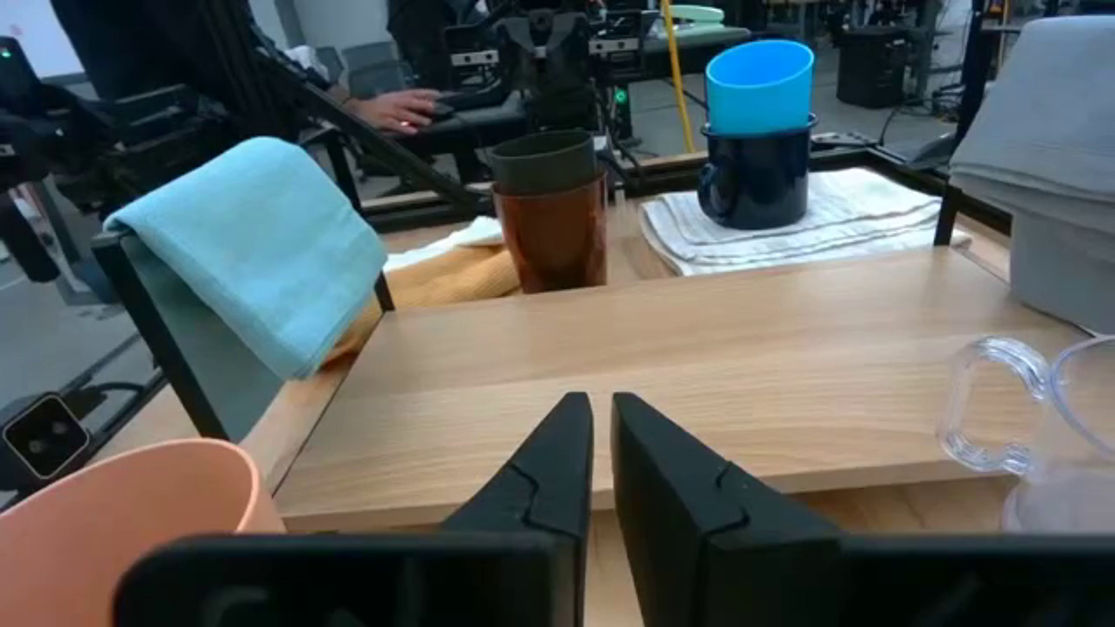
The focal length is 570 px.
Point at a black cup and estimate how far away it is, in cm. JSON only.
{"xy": [753, 190], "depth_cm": 51.1}
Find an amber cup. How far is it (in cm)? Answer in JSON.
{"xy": [551, 223], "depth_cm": 40.4}
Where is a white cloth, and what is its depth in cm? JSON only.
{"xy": [868, 216], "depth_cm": 51.1}
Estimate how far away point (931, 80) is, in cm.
472.4
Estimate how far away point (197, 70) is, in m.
0.67
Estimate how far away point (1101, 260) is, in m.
0.25
